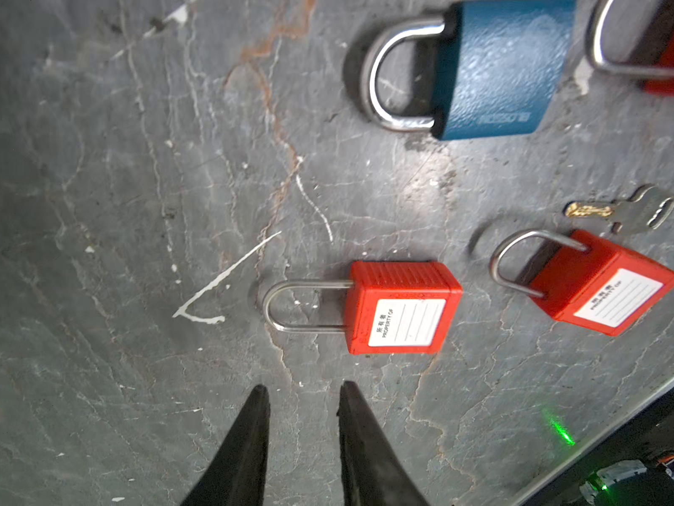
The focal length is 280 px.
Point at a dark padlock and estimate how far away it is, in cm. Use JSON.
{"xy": [503, 41], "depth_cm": 8.6}
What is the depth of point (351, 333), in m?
0.13
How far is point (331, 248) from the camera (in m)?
0.13
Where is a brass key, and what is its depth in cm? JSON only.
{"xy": [635, 215], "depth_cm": 13.2}
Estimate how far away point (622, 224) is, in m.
0.13
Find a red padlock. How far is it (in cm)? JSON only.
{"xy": [598, 283], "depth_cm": 12.6}
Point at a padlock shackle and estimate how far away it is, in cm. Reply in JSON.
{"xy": [298, 283], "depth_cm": 13.6}
